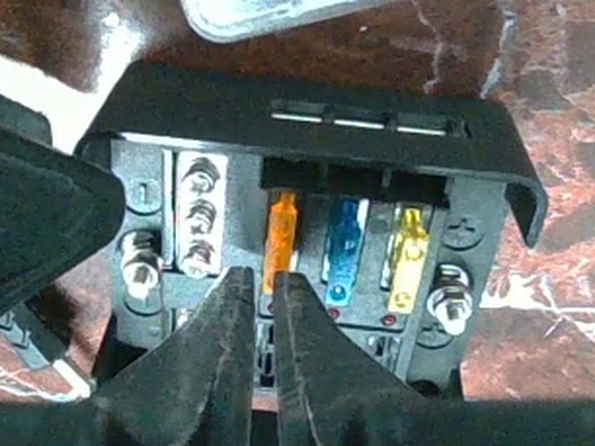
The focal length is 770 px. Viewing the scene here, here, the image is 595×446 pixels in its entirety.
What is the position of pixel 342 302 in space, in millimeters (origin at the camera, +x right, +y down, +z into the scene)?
(9, 16, 156)

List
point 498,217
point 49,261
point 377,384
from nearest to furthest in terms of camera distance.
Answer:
1. point 377,384
2. point 49,261
3. point 498,217

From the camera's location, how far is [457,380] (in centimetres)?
18.4

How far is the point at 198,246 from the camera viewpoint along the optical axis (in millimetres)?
159

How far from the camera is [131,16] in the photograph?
0.514 feet

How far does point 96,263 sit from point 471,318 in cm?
9.3

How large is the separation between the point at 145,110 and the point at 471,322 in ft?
0.279

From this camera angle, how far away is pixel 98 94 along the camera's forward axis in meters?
0.168

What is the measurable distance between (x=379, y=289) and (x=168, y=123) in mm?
55

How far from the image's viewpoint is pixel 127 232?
0.162 m

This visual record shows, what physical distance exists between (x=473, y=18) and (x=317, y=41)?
0.104ft

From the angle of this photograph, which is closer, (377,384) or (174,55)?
(377,384)

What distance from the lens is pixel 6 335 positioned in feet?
0.634

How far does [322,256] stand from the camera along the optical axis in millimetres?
155

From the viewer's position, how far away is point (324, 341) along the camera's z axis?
101mm

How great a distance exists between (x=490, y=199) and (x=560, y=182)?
30 millimetres

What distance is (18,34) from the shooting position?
0.160 metres

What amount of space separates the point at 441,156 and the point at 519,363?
90 millimetres

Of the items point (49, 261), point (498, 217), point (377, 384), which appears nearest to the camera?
point (377, 384)

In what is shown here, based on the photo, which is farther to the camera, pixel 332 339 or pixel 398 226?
pixel 398 226

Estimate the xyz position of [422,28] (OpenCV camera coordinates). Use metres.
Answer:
(0.025, -0.040, 0.155)

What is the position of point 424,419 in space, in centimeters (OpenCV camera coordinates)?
(0.6, 0.9, 3.4)
